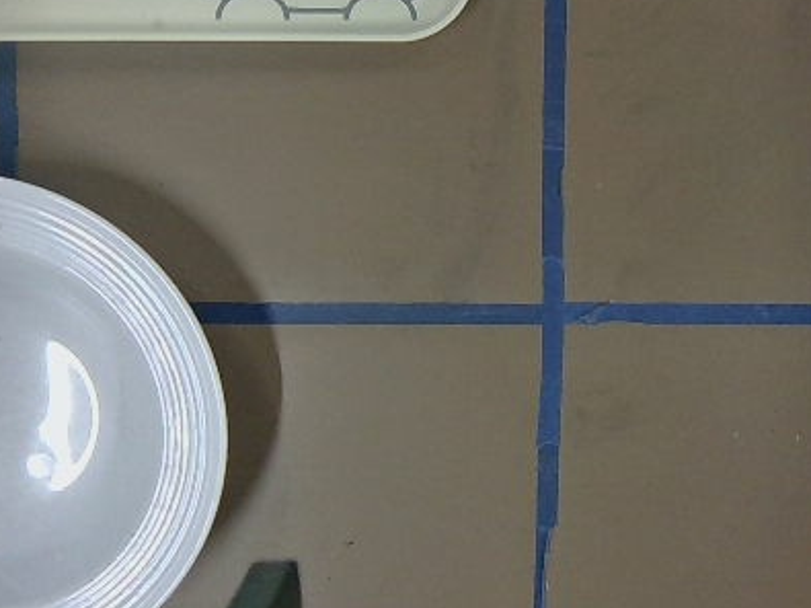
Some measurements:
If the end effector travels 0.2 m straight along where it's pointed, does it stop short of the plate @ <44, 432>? yes
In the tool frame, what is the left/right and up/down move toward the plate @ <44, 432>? left: 0.23 m, then down: 0.06 m
